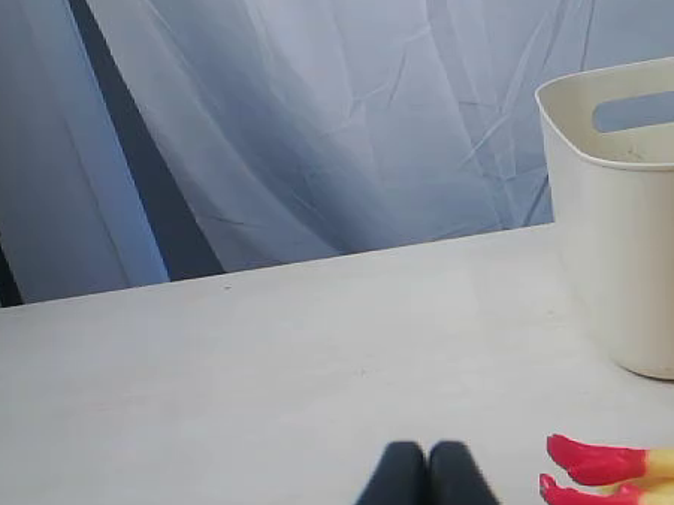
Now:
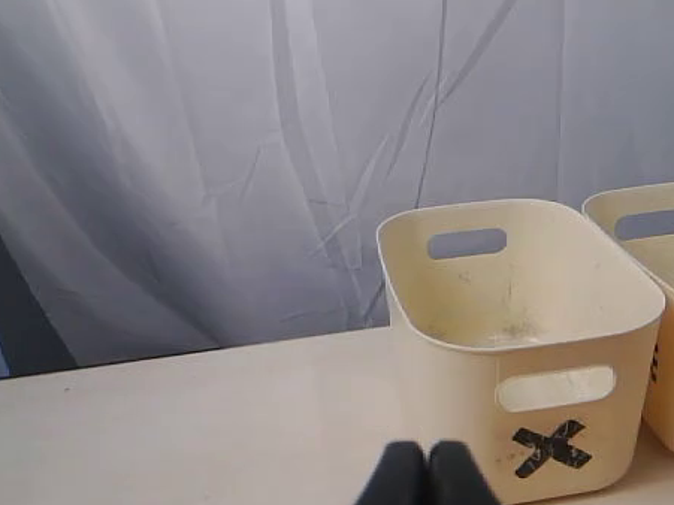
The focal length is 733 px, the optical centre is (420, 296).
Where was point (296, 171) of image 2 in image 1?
[445, 70]
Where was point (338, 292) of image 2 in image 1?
[491, 205]
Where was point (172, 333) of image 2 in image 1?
hidden
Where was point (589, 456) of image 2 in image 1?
out of view
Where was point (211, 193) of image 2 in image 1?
[359, 102]
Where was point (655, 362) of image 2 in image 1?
out of view
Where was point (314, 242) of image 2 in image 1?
[465, 150]
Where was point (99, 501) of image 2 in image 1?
[256, 376]
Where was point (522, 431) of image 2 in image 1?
out of view
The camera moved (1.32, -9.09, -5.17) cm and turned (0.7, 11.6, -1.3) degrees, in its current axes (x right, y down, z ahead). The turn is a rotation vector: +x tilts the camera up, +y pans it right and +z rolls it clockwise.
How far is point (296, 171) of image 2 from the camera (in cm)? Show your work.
In image 1: (445, 70)
Lens distortion: small
Without the rotation = (445, 70) rotated by (-0.7, -11.6, 1.3) degrees = (301, 76)
Parallax in y = 76 − 171 = -95 px
Pixels from centre = 76 − 296 = -220 px
Depth = (focal length × move down − pixels from centre × move ahead) / parallax = (733 × (-9.09) − (-220) × (-5.17)) / (-95) = (-6662.97 − 1137.4) / (-95) = -7800.37 / (-95) = 82.1 cm
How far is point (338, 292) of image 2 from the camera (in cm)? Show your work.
In image 1: (491, 205)
Lens distortion: small
Without the rotation = (491, 205) rotated by (-0.7, -11.6, 1.3) degrees = (344, 214)
Parallax in y = 214 − 292 = -78 px
Pixels from centre = 214 − 296 = -82 px
Depth = (focal length × move down − pixels from centre × move ahead) / parallax = (733 × (-9.09) − (-82) × (-5.17)) / (-78) = (-6662.97 − 423.94) / (-78) = -7086.91 / (-78) = 90.9 cm
